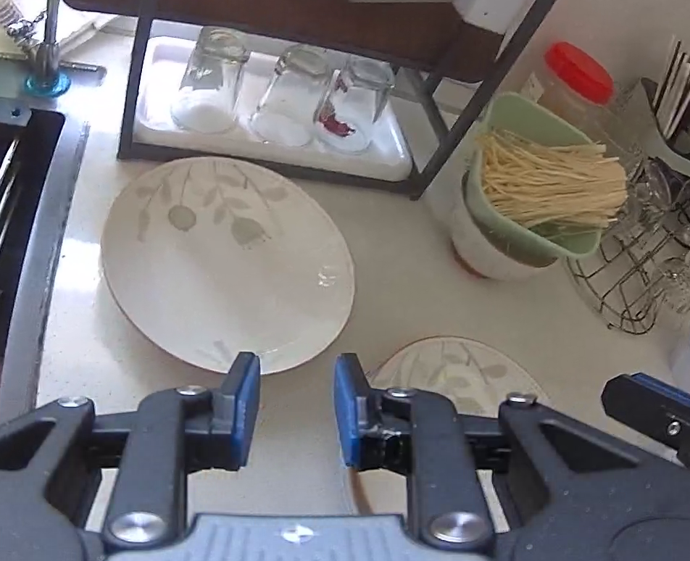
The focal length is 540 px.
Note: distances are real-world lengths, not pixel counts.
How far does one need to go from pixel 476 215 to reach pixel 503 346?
0.125 m

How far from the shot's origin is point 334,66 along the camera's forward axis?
47.9 centimetres

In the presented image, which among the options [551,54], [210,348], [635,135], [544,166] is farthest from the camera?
[635,135]

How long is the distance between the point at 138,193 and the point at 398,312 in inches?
9.19

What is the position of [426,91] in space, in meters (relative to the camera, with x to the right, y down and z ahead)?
(0.086, -0.192, 0.531)

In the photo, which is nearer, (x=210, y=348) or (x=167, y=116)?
(x=210, y=348)

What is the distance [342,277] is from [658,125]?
50.3cm

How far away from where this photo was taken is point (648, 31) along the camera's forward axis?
23.03 inches

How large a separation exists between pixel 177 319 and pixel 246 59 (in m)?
0.236

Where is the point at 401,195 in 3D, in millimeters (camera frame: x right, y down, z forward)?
(58, -86, 550)

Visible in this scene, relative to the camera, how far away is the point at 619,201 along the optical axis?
443mm

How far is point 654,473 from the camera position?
0.228 feet

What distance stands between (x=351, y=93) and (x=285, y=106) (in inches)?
2.55

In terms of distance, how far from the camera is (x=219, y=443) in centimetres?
9.7

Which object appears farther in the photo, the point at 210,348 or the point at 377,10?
the point at 377,10

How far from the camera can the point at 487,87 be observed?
0.441 m

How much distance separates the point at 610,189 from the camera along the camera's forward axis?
0.442 meters

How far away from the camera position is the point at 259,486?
333mm

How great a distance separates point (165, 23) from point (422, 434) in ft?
1.730

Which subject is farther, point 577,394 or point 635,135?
point 635,135

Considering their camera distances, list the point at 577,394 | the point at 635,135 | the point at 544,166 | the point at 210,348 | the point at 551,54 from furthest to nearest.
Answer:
1. the point at 635,135
2. the point at 551,54
3. the point at 577,394
4. the point at 544,166
5. the point at 210,348

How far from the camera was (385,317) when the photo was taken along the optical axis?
0.453 meters

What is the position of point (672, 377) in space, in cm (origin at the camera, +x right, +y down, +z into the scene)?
(40.9, 12.7, 58.3)
